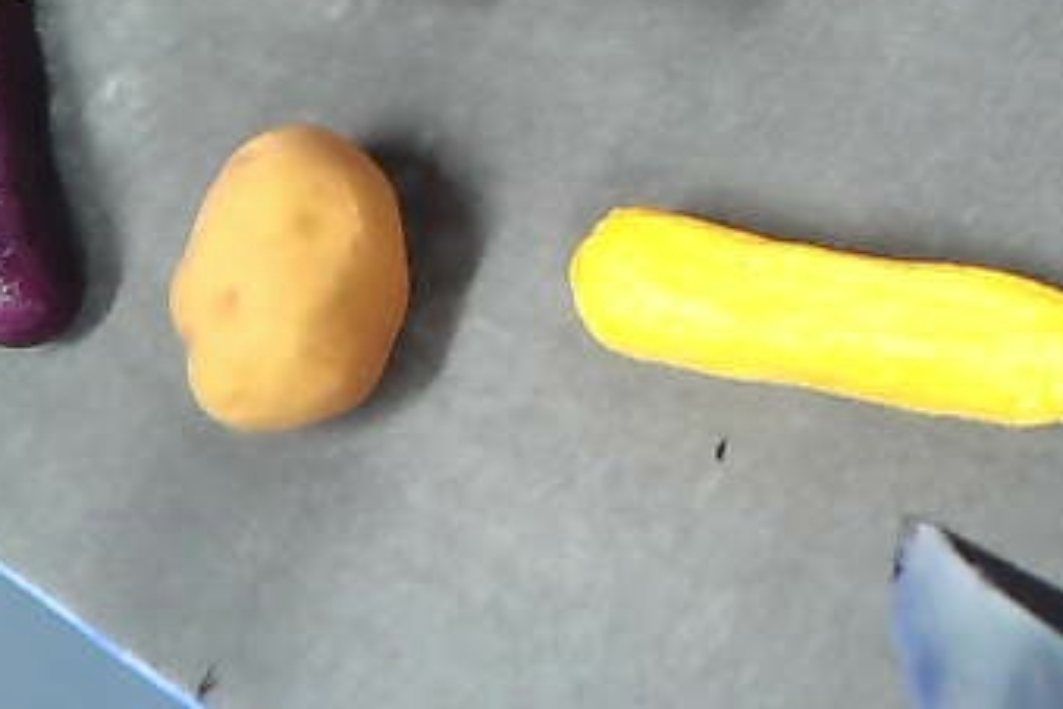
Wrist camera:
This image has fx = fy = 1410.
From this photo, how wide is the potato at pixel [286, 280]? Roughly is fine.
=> 7 cm
